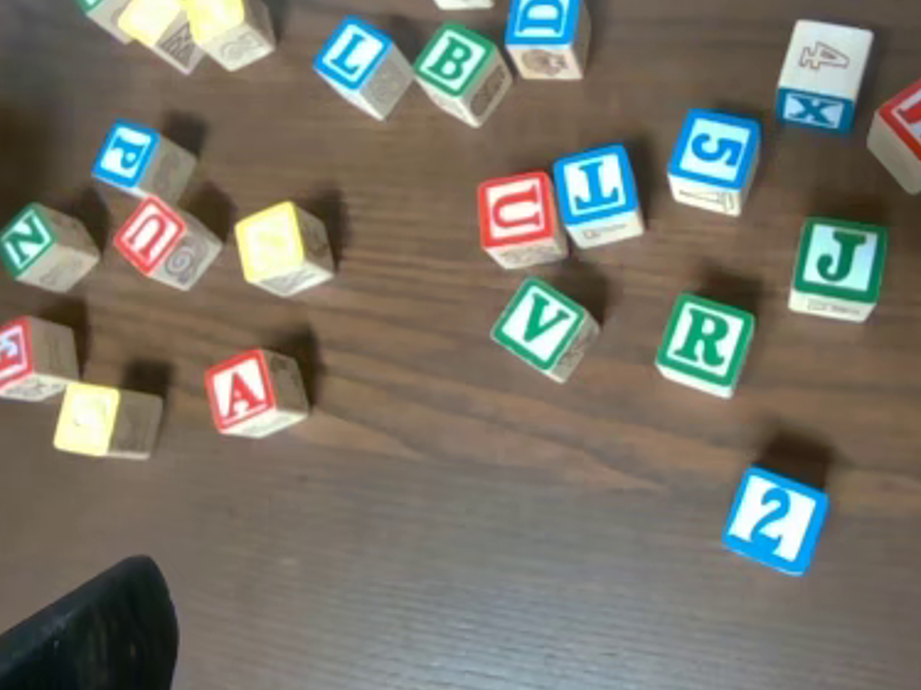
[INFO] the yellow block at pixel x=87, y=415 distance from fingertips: 0.34 m
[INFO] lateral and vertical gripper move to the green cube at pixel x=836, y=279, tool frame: 0.11 m right, then 0.04 m down
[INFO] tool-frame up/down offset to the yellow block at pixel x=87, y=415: 0.12 m down
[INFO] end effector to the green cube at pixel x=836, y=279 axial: 0.20 m
